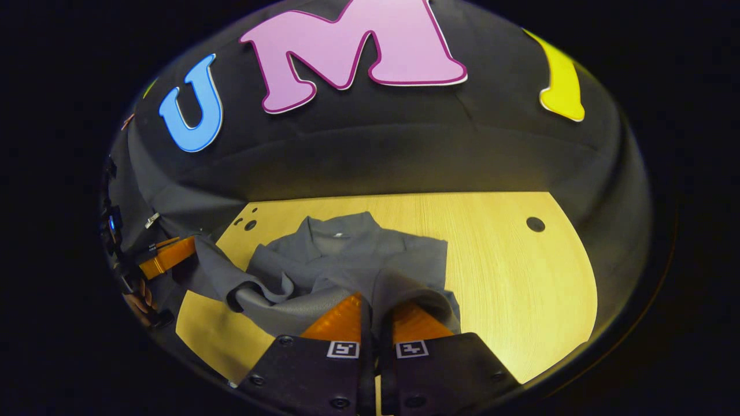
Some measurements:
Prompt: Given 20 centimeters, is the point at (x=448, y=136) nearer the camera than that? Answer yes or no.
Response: no

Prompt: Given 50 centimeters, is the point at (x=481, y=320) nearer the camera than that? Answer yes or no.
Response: yes

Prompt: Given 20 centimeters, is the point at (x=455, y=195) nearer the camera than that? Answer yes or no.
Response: no

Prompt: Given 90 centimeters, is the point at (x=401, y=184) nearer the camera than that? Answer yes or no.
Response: yes

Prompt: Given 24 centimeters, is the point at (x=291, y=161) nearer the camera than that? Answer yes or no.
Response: no

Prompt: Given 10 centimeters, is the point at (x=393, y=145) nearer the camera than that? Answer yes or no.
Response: no

